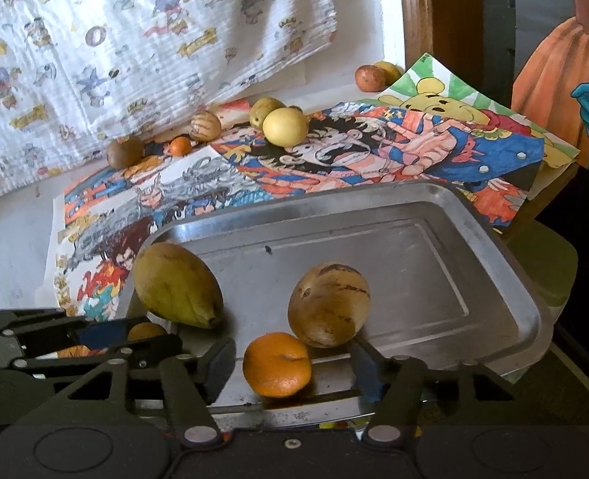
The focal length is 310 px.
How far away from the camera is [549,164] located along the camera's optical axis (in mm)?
320

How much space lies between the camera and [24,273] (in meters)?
0.471

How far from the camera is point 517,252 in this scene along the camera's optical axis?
54.9cm

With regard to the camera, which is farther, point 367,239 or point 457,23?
point 457,23

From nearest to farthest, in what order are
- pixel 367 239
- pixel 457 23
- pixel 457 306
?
pixel 457 306 → pixel 367 239 → pixel 457 23

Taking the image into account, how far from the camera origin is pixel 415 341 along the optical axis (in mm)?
175

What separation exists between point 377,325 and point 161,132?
0.492 meters

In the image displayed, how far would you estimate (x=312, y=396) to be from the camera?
0.158m

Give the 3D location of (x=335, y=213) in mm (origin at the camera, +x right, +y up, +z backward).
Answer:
(38, 24, -287)

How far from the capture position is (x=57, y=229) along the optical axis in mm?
369

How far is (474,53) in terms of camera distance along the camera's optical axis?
0.580m

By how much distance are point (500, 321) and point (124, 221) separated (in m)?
0.381

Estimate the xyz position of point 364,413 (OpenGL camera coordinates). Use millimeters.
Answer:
(34, -84, -133)

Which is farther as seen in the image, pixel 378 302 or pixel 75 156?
pixel 75 156

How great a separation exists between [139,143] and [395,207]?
16.59 inches

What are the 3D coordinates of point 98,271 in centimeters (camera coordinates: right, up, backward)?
(-19.6, -2.8, -26.8)

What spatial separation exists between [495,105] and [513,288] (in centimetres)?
48.6

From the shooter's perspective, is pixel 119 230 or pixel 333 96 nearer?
pixel 119 230

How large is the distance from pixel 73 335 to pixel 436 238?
27.7 centimetres

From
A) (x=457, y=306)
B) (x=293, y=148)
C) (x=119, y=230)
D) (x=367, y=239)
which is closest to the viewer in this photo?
(x=457, y=306)

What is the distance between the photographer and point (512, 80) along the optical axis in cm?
56.1

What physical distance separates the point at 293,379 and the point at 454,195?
0.218 meters

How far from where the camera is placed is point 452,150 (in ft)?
1.097
